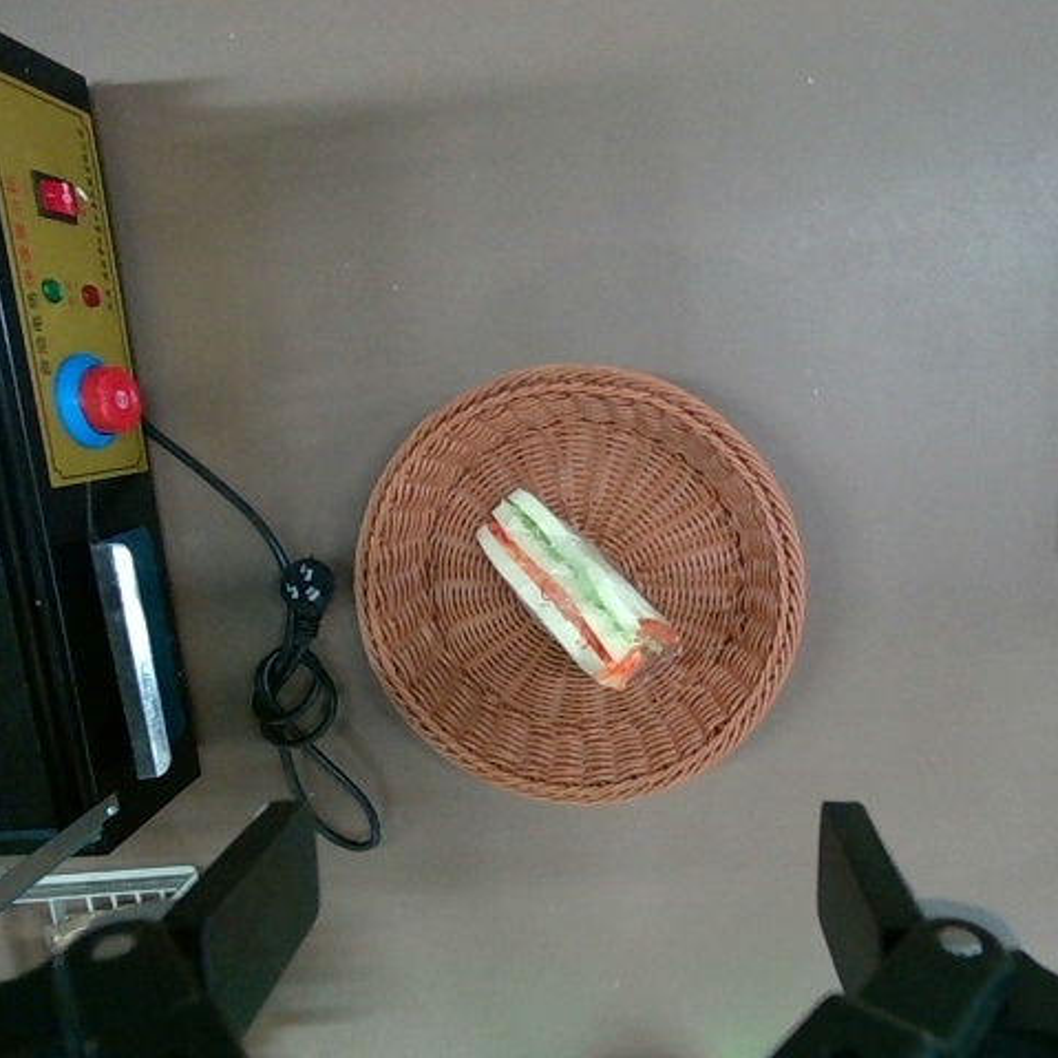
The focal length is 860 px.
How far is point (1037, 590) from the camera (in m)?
0.60
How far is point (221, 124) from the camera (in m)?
0.56
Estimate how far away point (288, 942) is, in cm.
13.7
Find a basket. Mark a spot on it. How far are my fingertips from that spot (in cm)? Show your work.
Where the fingertips would meet: at (576, 814), depth ≈ 16.3 cm
Basket: at (425, 661), depth ≈ 59.1 cm
Ahead = object depth − fingertip depth = 59.1 − 16.3 = 42.8 cm
Right of the fingertips ≈ -13.6 cm
Down from the fingertips ≈ 3.2 cm
Straight-line distance = √(ahead² + right² + down²) = √(42.8² + (-13.6)² + 3.2²) = 45.0 cm
